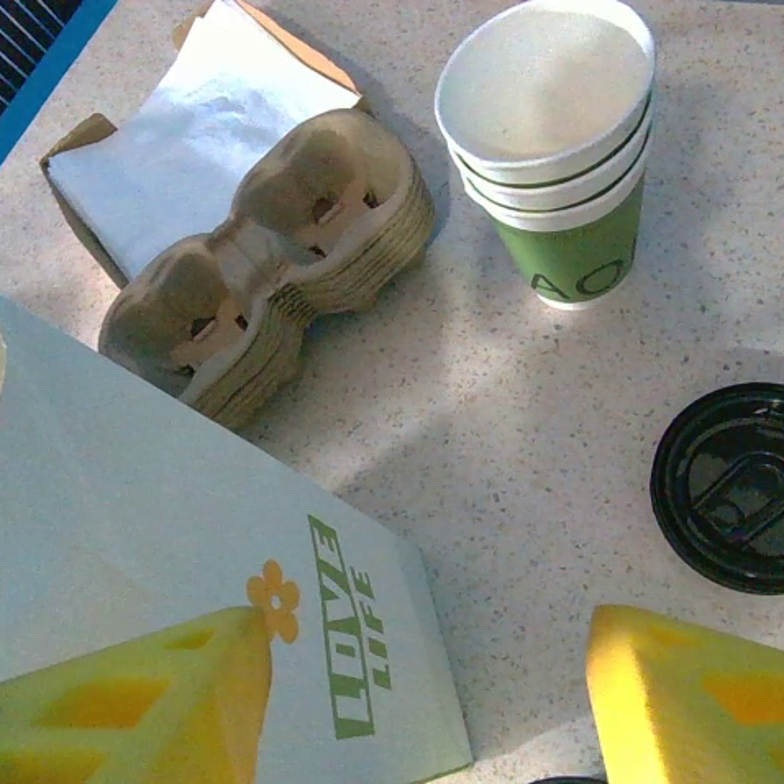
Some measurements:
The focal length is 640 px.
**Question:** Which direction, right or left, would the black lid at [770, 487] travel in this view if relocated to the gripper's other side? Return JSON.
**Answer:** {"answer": "left"}

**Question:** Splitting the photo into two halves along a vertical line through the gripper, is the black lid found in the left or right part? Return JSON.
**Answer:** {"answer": "right"}

